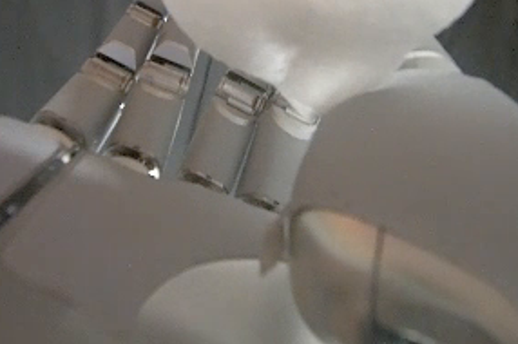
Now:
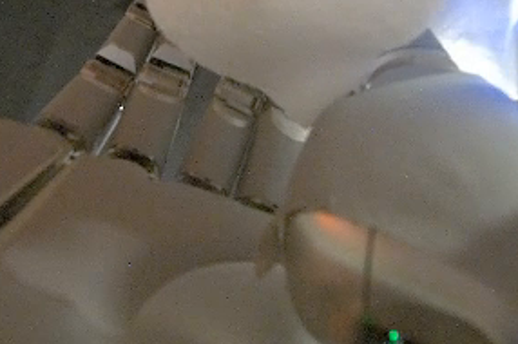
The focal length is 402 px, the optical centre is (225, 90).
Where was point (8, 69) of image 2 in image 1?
out of view
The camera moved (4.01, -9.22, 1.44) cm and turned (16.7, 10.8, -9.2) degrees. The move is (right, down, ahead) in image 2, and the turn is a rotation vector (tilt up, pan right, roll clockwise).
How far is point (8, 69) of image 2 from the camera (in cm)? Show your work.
In image 1: out of view, so can't triangulate
Estimated depth ≈ 49.7 cm
